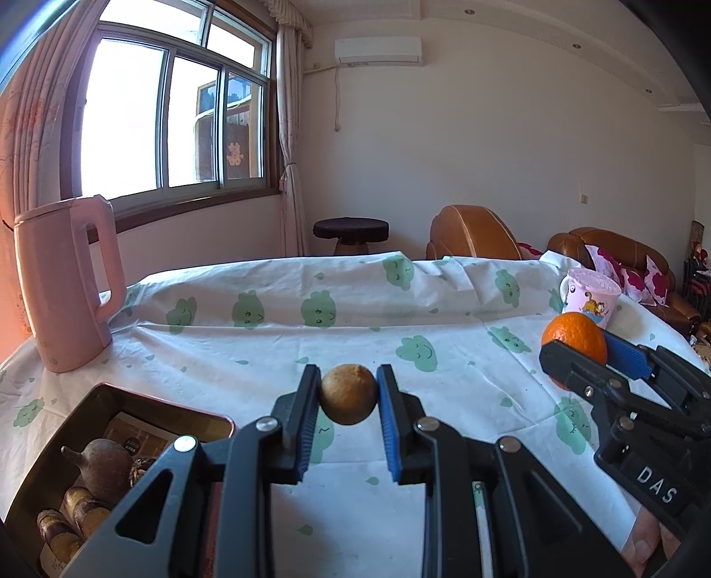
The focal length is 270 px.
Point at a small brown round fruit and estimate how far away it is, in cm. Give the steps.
Location: (349, 394)
Edge pixels: (348, 363), (348, 425)
Apparent span = 425 - 363 = 62 px
True span ~ 2.5 cm
Depth = focal length * true span / apparent span = 270 * 2.5 / 62 = 10.9 cm
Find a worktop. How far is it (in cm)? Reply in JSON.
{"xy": [267, 347], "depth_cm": 28.5}
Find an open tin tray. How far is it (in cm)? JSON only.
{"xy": [133, 398], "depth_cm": 14.7}
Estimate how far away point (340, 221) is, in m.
2.122
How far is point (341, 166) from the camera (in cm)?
220.7
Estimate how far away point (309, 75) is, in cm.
185.5
